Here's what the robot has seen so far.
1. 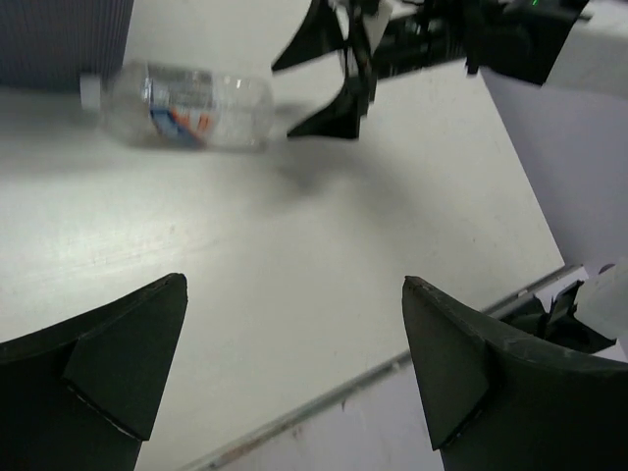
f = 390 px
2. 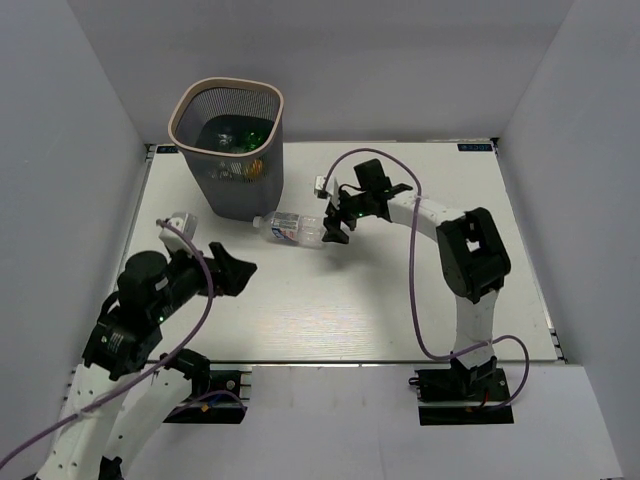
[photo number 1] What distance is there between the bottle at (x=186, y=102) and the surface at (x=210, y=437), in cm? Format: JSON {"estimate_cm": 33.4}
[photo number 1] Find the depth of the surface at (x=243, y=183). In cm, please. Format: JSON {"estimate_cm": 46.4}
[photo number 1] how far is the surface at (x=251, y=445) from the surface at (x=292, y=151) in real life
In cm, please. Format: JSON {"estimate_cm": 35.0}
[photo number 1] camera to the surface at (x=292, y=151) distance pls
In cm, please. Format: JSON {"estimate_cm": 51.1}
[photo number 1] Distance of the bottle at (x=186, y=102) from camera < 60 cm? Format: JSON {"estimate": true}
